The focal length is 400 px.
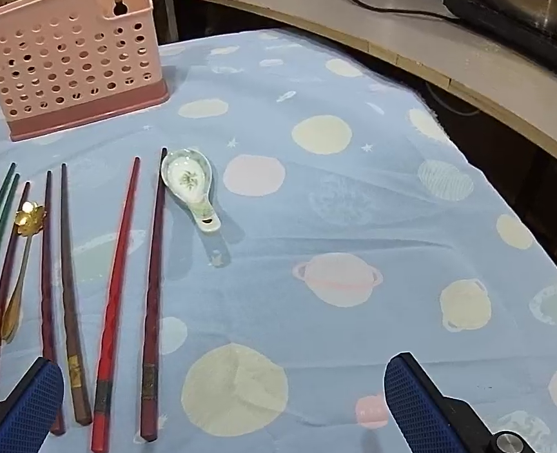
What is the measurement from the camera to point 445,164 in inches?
12.42

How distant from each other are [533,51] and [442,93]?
0.697ft

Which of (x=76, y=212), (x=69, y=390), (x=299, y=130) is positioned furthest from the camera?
(x=299, y=130)

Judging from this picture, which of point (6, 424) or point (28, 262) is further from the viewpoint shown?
point (28, 262)

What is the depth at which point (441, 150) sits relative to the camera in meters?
0.334

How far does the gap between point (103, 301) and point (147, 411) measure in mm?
79

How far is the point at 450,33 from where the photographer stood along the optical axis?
1.629 feet

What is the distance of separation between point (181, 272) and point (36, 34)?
273 mm

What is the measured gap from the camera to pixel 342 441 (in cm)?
16.7

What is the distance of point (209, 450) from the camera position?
16.2 cm

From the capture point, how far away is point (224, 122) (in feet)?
1.166

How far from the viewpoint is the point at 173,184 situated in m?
0.291

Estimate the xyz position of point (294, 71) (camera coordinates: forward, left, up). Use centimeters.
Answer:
(43.8, -2.2, 17.8)

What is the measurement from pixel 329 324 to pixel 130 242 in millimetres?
140

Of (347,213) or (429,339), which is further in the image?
(347,213)

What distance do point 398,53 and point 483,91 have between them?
0.361 ft

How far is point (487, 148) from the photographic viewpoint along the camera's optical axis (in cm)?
41.7

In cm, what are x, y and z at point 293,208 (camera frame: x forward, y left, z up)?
(27.8, -1.0, 1.3)

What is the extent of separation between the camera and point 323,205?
28.0 centimetres

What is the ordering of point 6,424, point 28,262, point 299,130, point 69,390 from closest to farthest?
point 6,424 < point 69,390 < point 28,262 < point 299,130

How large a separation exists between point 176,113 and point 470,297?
30.2 cm

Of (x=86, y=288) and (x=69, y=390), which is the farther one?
(x=86, y=288)

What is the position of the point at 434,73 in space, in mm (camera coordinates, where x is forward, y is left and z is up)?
(395, -175, 168)
